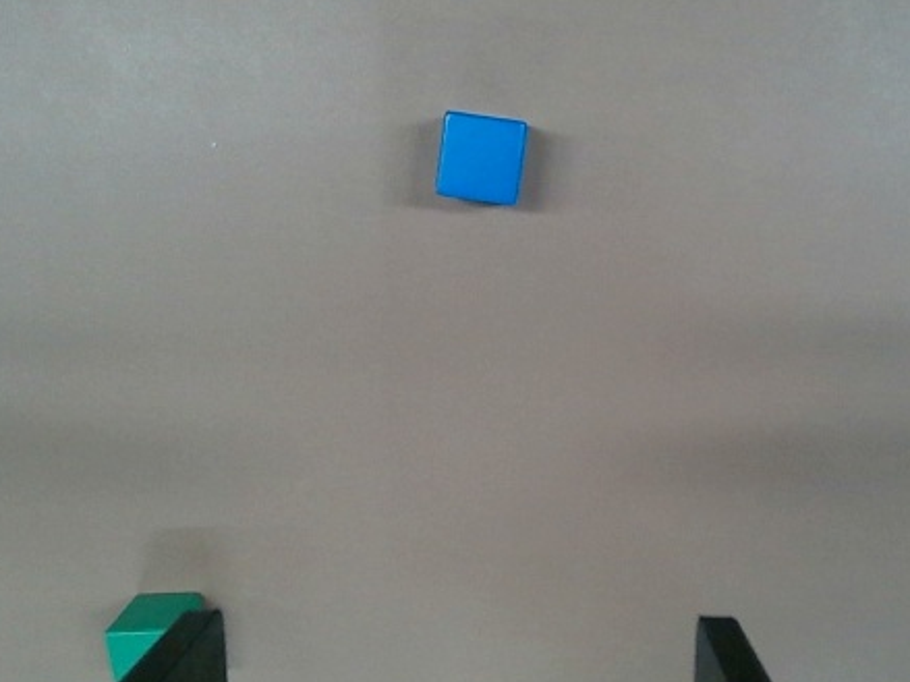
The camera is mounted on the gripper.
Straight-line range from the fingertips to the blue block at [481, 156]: 14.1 in.
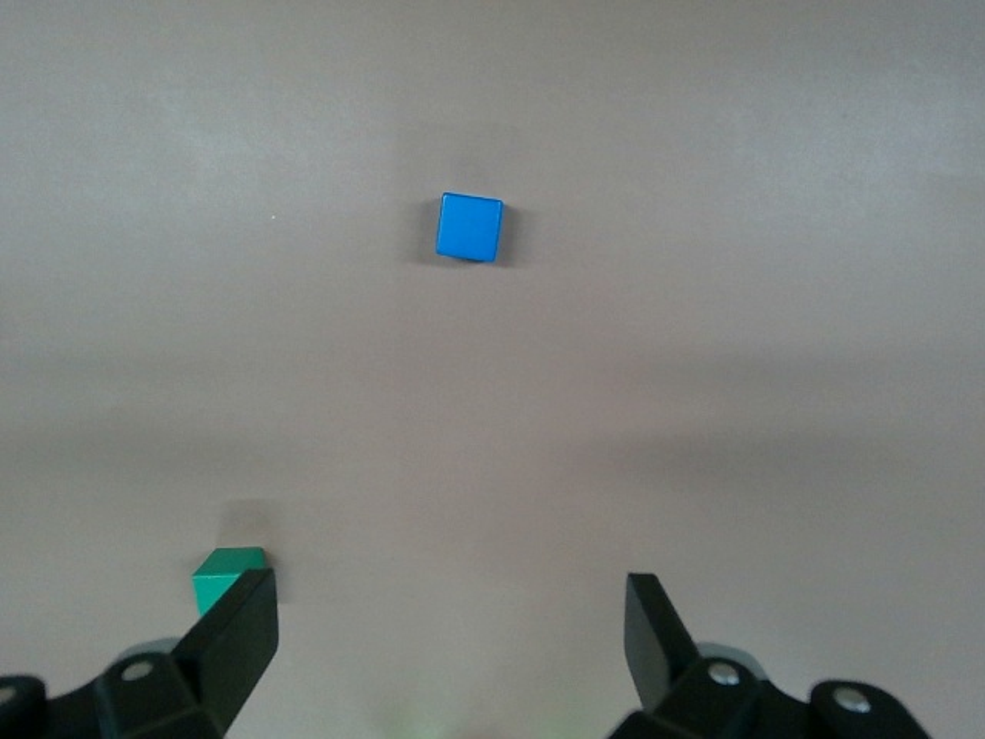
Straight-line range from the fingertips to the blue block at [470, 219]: 14.5 in.
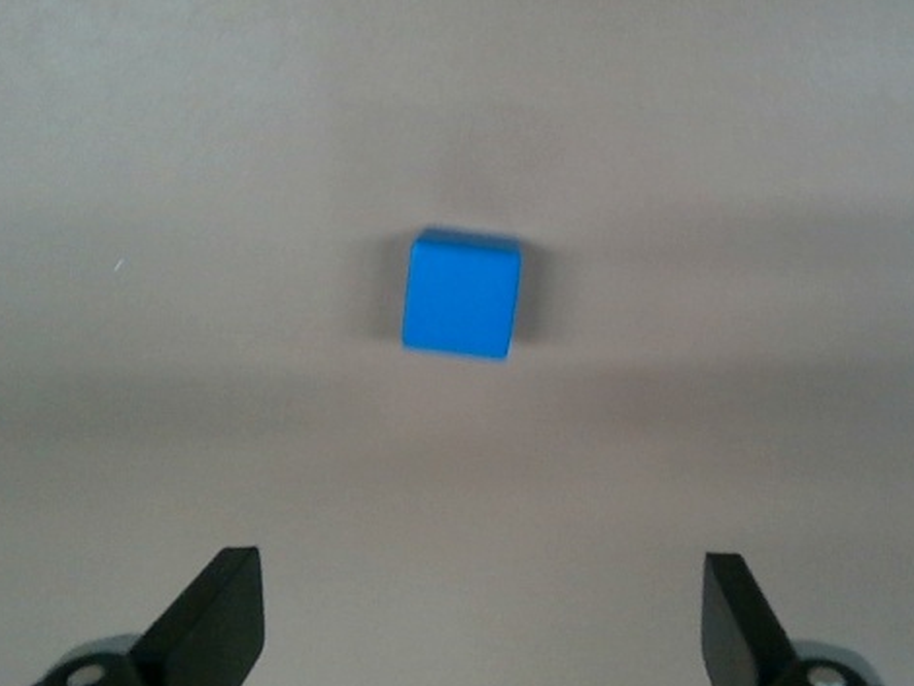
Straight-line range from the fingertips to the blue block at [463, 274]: 7.3 in.
